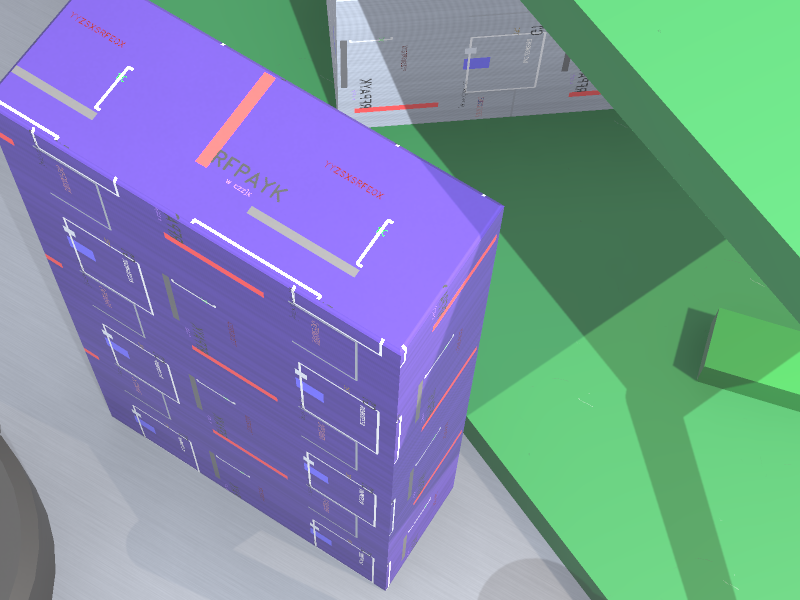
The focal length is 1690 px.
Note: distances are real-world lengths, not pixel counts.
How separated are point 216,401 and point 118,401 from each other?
73 millimetres

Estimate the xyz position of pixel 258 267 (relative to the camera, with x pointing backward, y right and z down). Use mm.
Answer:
(-316, -26, -6)

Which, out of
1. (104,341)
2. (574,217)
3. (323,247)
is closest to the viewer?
(323,247)

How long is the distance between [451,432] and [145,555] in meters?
0.112

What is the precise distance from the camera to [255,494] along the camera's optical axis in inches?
18.76

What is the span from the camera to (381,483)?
39.0 centimetres

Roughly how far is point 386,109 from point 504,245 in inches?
2.16

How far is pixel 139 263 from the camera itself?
35.7cm

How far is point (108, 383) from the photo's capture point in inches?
18.41

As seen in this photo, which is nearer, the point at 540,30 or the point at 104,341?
the point at 104,341

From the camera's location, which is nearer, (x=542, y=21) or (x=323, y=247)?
(x=542, y=21)

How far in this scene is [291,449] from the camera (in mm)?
412

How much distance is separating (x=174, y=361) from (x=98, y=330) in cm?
2.9

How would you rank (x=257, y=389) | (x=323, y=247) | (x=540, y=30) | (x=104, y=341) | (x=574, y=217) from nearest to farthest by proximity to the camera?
(x=323, y=247) < (x=257, y=389) < (x=104, y=341) < (x=540, y=30) < (x=574, y=217)

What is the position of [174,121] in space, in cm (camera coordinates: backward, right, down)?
(-32.7, -4.4, -3.4)

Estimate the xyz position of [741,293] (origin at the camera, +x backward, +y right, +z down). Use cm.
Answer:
(-50.5, 10.2, -0.2)

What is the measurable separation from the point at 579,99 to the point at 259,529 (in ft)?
0.534

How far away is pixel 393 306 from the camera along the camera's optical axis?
0.313 meters

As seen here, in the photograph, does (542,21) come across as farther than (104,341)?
No

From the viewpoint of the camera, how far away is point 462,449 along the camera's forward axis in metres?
0.501

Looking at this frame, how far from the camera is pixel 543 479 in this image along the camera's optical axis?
481mm

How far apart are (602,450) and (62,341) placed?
6.50 inches

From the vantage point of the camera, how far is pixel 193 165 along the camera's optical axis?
0.323 m
